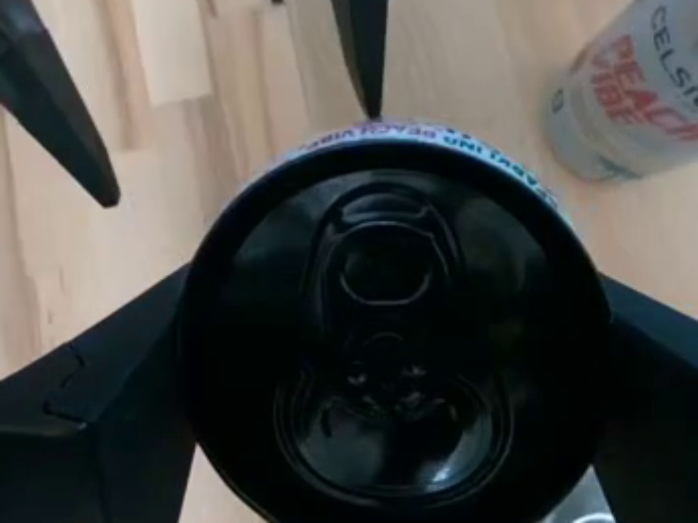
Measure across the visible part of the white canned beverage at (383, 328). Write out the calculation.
Real size ~ 5.6 cm
Endpoints: (178, 328), (608, 328)
Apparent size = 608 - 178 = 430 px
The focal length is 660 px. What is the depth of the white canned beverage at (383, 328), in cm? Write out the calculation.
Depth = focal length * real size / apparent size = 660 * 5.6 / 430 = 8.6 cm
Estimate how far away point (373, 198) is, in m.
0.085
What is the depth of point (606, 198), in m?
0.267
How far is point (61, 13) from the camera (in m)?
0.434
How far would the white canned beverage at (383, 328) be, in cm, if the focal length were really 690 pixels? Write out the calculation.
Depth = focal length * real size / apparent size = 690 * 5.6 / 430 = 9.0 cm
